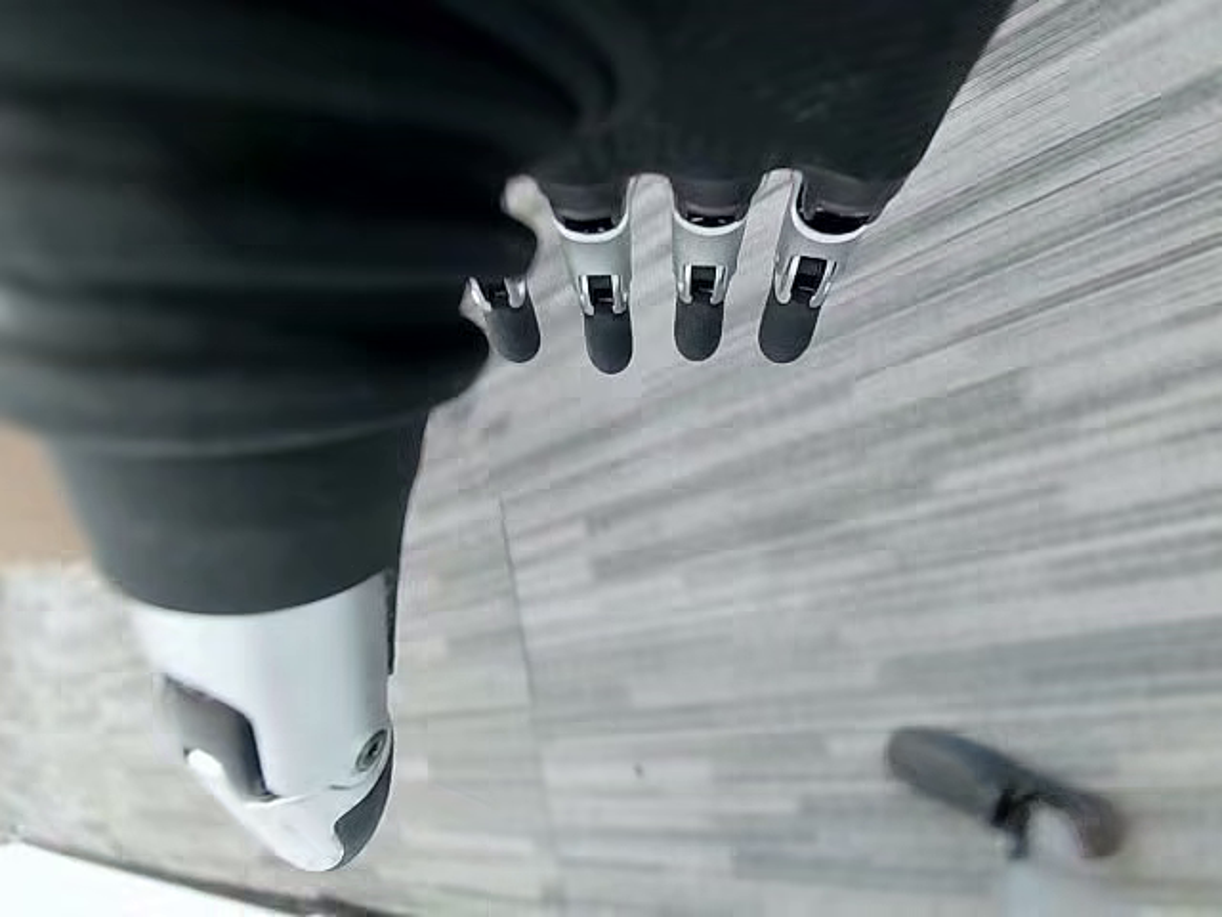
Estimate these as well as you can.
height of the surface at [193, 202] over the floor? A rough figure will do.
64 cm
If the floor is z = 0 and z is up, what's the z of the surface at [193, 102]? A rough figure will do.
64 cm
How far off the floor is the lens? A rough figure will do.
66 cm
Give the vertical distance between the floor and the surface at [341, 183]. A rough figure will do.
63 cm
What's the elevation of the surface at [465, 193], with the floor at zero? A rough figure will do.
61 cm
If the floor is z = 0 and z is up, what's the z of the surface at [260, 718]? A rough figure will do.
59 cm
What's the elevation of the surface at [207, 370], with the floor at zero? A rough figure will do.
63 cm
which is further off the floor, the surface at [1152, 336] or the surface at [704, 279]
the surface at [704, 279]
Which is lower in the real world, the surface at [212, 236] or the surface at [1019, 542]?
the surface at [1019, 542]
